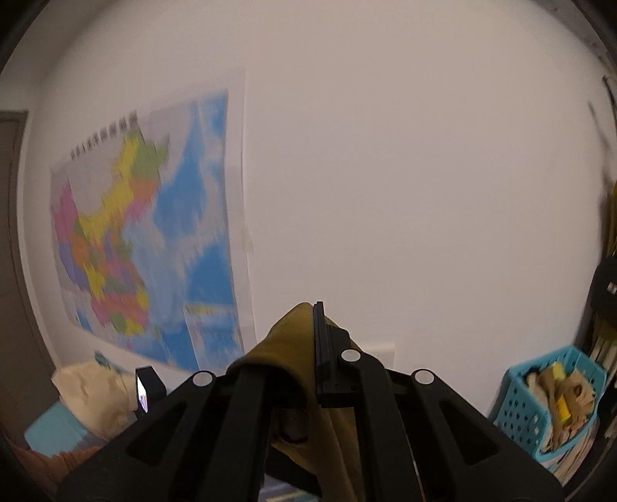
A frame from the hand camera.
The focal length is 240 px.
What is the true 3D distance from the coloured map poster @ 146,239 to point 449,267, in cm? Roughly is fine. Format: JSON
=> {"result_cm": 62}
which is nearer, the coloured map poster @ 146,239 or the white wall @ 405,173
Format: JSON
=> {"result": "white wall"}
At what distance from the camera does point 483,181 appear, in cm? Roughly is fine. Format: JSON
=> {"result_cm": 32}
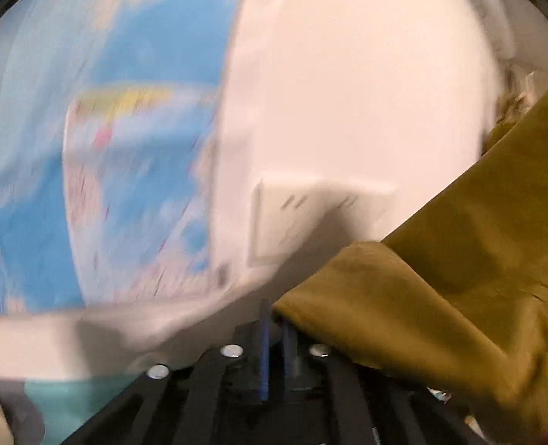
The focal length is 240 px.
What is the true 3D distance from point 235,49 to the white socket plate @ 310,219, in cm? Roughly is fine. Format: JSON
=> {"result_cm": 20}
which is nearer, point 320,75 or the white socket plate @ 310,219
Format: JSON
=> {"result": "point 320,75"}
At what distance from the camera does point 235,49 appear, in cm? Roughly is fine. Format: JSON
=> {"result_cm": 17}
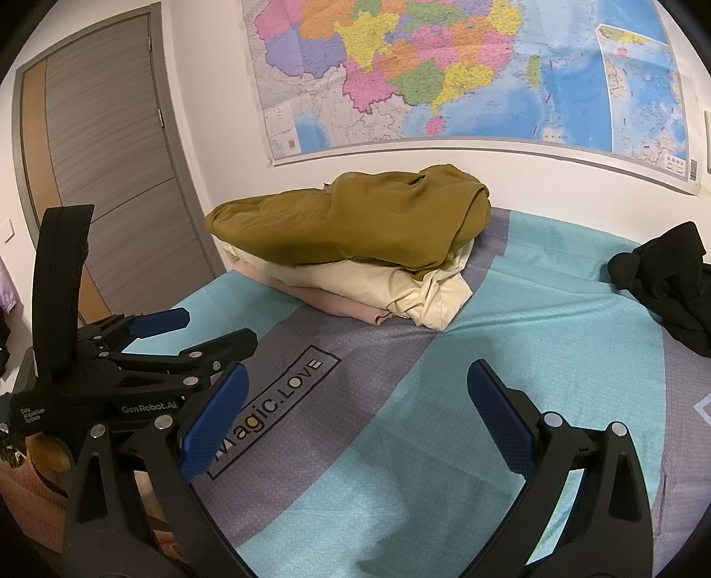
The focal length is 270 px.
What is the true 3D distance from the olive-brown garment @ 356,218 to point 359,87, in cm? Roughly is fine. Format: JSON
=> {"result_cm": 33}
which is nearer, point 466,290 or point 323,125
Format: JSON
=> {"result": "point 466,290"}
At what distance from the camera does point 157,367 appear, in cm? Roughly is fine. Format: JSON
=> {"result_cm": 12}
